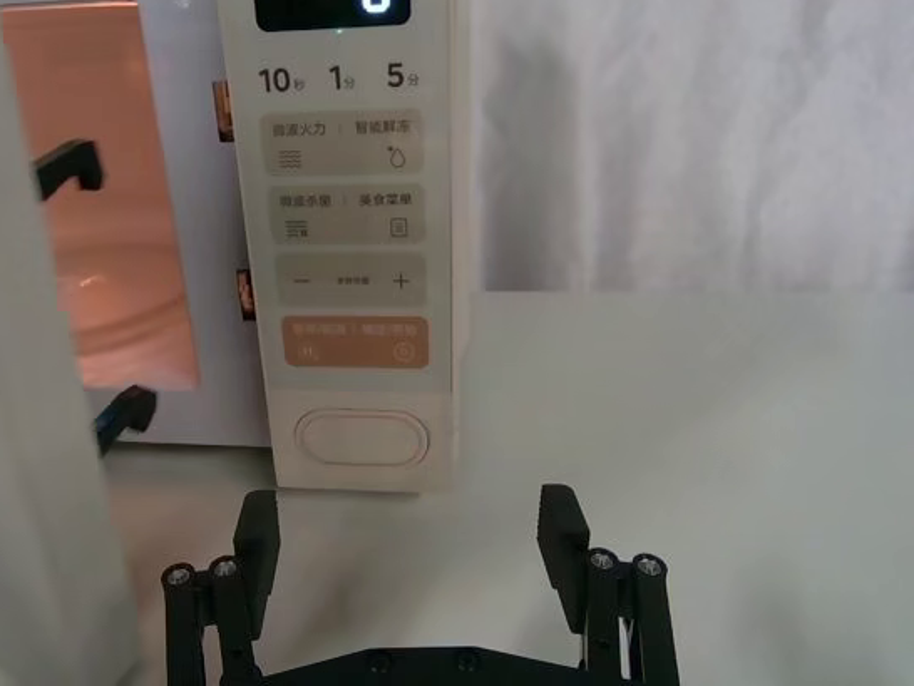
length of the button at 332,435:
57 millimetres
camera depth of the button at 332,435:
285 millimetres
